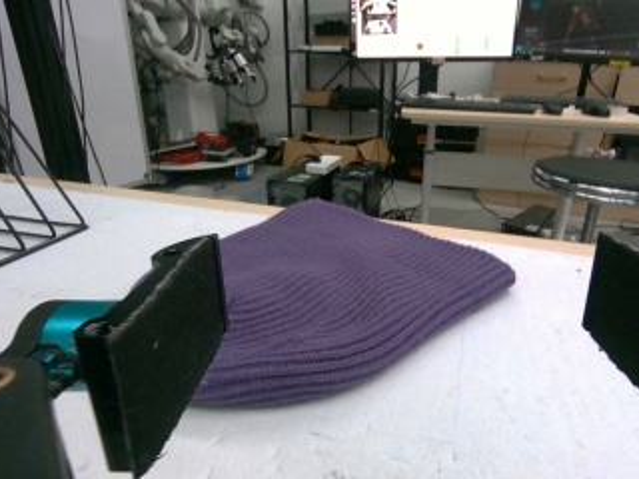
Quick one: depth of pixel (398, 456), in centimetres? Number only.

19.1

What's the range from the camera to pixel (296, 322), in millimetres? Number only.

260

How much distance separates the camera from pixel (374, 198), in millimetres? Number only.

1913

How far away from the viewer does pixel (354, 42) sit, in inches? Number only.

65.3

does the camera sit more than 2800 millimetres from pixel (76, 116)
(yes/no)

No

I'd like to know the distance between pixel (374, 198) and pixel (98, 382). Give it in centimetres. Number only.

188.0

